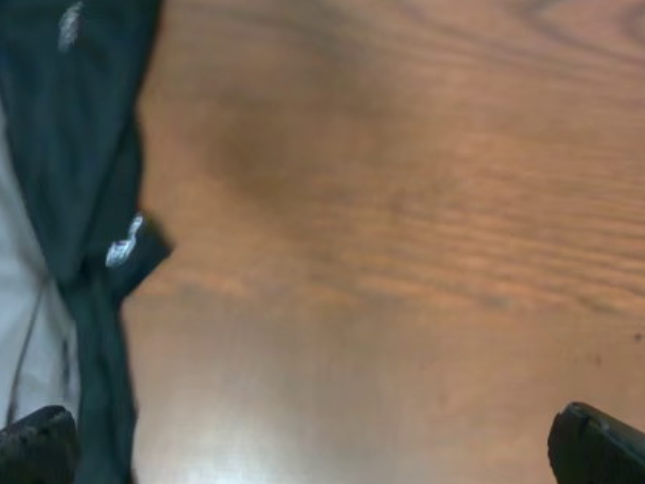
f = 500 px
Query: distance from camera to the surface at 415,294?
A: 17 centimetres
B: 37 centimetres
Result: B
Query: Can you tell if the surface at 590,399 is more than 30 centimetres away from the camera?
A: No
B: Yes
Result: B
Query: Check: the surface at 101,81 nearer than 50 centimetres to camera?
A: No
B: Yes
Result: B
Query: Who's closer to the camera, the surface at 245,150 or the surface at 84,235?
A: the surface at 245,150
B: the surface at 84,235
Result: B
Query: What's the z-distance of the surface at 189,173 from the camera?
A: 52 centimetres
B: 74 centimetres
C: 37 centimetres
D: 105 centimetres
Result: C
